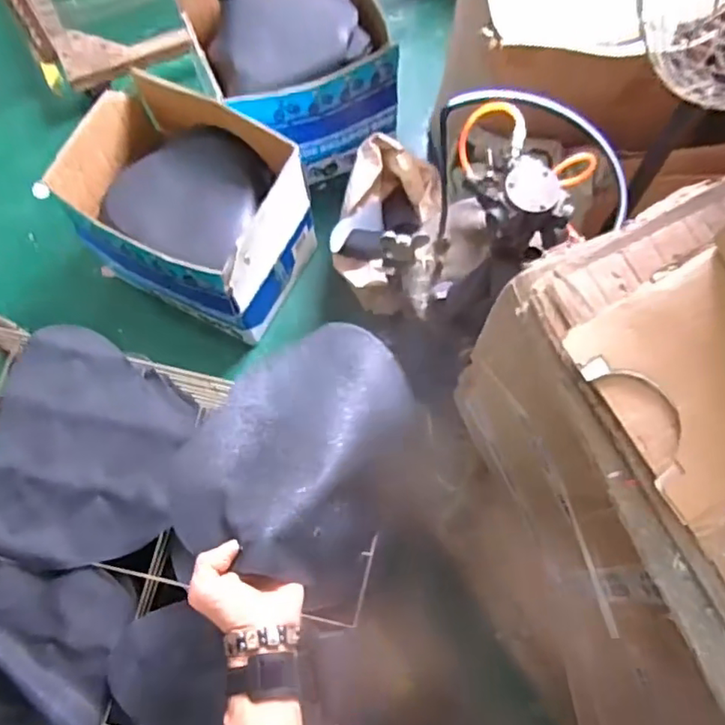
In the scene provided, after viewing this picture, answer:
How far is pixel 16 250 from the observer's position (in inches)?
68.17

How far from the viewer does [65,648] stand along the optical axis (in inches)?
28.87

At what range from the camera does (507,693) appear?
1.204m

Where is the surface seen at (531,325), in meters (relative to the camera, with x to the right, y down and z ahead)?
(0.208, -0.038, 0.716)

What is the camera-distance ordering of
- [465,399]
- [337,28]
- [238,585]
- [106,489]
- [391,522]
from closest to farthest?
[238,585], [106,489], [465,399], [391,522], [337,28]

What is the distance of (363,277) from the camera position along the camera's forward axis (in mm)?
1455

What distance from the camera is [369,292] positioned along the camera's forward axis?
146.9 centimetres

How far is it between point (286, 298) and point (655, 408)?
111.1cm

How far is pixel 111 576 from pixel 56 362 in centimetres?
32.9

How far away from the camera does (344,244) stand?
1369mm

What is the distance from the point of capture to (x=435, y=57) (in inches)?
84.66

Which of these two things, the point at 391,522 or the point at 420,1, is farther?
the point at 420,1

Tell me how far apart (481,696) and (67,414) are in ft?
3.415

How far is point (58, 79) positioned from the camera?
74.53 inches

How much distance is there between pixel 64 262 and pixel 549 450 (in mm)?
1485

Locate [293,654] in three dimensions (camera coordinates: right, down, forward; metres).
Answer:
(-0.059, 0.251, 0.463)

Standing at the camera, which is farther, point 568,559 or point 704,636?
point 568,559

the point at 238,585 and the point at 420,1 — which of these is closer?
the point at 238,585

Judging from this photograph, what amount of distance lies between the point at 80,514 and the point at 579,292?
738mm

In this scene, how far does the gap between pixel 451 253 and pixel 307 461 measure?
0.643 metres

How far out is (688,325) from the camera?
24.89 inches

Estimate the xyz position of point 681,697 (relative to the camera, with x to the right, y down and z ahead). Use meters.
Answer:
(0.372, 0.389, 0.604)

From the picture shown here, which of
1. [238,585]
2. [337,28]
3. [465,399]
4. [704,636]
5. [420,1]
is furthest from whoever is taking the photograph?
[420,1]
